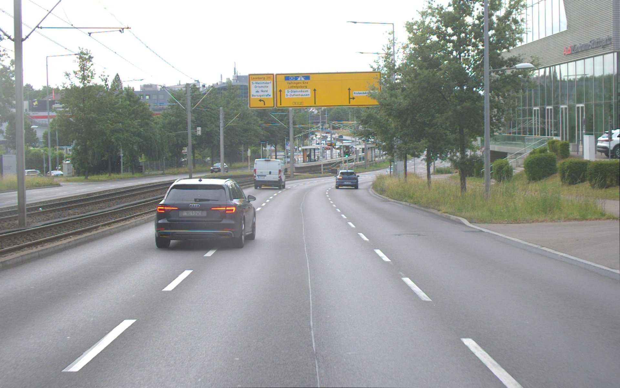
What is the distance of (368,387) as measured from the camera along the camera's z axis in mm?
7951

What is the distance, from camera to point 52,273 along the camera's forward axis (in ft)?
54.6

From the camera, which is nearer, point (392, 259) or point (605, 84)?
point (392, 259)

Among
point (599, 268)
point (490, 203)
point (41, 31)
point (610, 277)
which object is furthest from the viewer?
point (490, 203)

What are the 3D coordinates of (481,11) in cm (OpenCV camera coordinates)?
(668, -683, 4256)

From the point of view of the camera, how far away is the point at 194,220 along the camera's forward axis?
68.9 feet

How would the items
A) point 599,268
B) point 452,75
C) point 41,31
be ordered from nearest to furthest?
point 599,268 < point 41,31 < point 452,75

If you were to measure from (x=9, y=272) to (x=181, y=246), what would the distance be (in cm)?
624

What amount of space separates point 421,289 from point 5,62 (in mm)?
69199

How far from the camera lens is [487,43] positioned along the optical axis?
1705 inches

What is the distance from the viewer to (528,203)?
33.2 metres

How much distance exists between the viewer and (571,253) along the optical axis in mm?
20563

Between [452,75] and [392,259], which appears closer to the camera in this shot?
[392,259]

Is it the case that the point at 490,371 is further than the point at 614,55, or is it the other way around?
the point at 614,55

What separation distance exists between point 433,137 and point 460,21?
12.5 m

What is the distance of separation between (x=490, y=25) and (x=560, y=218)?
556 inches

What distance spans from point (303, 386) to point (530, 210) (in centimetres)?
2413

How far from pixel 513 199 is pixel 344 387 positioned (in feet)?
85.6

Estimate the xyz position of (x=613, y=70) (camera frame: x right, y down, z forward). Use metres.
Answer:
(21.10, -8.23, 76.44)

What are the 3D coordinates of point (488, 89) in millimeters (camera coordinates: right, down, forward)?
(6813, -3761, 41740)

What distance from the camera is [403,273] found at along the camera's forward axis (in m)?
16.7

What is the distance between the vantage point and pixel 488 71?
4098 centimetres

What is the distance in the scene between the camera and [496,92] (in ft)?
124
